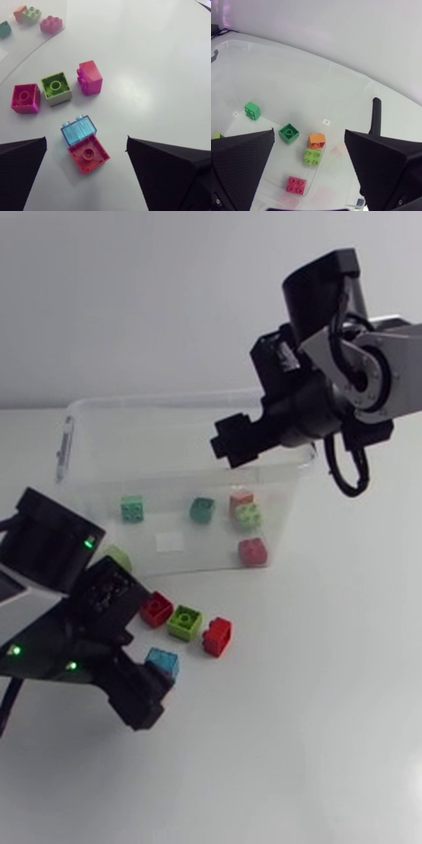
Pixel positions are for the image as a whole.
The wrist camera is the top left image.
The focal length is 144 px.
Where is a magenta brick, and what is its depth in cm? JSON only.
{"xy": [25, 98], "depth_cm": 17.4}
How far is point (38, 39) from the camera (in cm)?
21.9
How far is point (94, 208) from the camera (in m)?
0.131
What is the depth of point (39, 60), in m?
0.220
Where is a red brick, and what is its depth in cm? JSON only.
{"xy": [88, 156], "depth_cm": 14.3}
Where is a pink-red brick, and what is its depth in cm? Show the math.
Location: (89, 77)
Endpoints: (84, 62), (95, 94)
Size in pixels = √((95 - 84)² + (94 - 62)²) = 34 px
Physical size ≈ 4.3 cm
Distance from the camera = focal length · physical size / size in pixels = 144 · 4.3 / 34 = 18.2 cm
